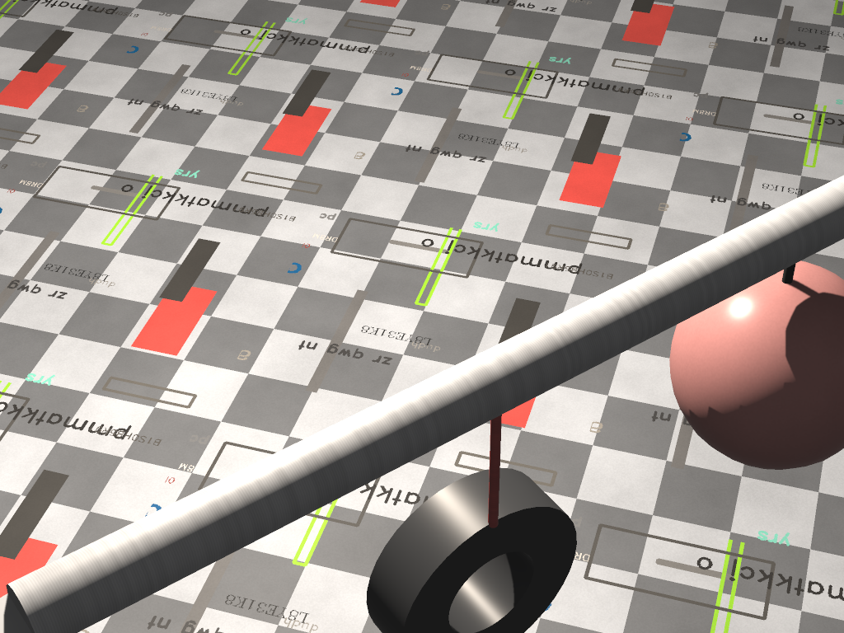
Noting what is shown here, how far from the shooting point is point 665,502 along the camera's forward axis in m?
0.668

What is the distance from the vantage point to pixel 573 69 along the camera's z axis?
93.8 cm

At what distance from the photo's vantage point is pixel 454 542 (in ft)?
1.412

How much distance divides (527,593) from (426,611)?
1.67 inches

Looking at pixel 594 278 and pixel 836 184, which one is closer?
pixel 836 184

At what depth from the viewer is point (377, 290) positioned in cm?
78.0

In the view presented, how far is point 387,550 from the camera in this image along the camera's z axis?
441 millimetres

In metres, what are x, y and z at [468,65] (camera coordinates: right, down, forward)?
(0.029, -0.157, 0.943)

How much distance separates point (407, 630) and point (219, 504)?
4.18 inches

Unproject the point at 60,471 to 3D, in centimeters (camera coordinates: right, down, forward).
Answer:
(-16.5, 7.1, 68.7)

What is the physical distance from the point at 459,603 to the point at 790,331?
0.132m

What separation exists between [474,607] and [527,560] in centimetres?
2.4

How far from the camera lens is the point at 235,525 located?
0.353 m

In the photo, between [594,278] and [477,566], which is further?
[594,278]

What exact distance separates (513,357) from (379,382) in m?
0.342

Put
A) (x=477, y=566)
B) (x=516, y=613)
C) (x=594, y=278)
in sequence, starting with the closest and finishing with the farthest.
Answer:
1. (x=477, y=566)
2. (x=516, y=613)
3. (x=594, y=278)

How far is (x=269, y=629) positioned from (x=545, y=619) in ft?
0.373

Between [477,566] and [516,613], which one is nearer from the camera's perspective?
[477,566]

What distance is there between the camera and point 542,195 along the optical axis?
0.840 metres

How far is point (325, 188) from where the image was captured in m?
0.847

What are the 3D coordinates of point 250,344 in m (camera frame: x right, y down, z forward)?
(-0.086, 0.014, 0.749)

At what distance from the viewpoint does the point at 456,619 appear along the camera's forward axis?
0.464 metres

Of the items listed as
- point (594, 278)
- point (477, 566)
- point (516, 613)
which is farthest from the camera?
point (594, 278)
